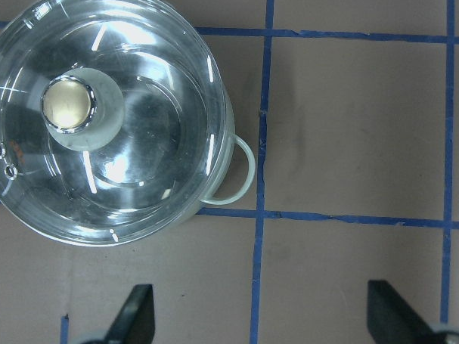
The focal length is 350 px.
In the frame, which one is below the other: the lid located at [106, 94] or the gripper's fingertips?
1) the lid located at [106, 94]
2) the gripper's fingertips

2

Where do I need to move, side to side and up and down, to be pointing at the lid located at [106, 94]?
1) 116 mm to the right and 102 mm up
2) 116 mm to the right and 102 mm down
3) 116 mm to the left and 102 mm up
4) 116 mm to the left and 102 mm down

3

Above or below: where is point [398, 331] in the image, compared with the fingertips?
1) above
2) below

2

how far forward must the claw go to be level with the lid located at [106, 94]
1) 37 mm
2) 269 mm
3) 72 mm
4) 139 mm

4

